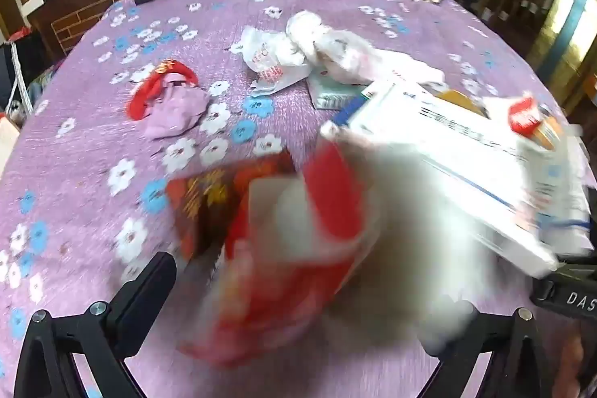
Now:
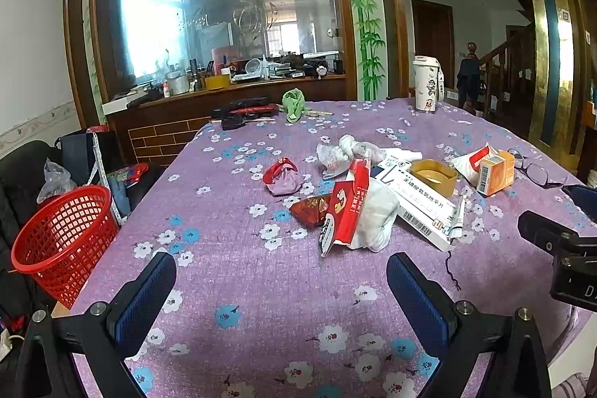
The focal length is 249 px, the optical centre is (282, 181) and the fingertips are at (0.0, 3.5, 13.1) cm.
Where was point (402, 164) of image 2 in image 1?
[418, 97]
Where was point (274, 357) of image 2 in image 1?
out of view
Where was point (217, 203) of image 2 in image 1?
[72, 157]
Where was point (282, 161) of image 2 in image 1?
[166, 70]
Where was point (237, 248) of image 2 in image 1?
[86, 277]
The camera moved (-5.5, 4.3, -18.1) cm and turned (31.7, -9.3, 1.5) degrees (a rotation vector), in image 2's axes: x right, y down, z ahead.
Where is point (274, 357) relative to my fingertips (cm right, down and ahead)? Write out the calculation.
Match in image 1: out of view, so can't triangulate
Depth ≈ 14.5 cm
Right of the camera ≈ -0.5 cm
Down from the camera ≈ 12.5 cm
Offset = (right, down, depth) − fingertips = (-0.5, 12.5, 14.5) − (0.0, 3.5, 13.1) = (-0.5, 9.0, 1.4) cm
Between the fingers? no
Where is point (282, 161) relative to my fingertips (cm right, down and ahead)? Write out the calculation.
Match in image 1: (166, 70)
Lens distortion: too large to triangulate
Depth ≈ 35.1 cm
Right of the camera = (x − centre x) × depth ÷ focal length = (282 − 282) × 35.1 ÷ 249 = 0.0 cm
Down from the camera = (y − centre y) × depth ÷ focal length = (161 − 181) × 35.1 ÷ 249 = -2.8 cm
Offset = (right, down, depth) − fingertips = (0.0, -2.8, 35.1) − (0.0, 3.5, 13.1) = (0.0, -6.3, 22.0) cm
Between the fingers? no
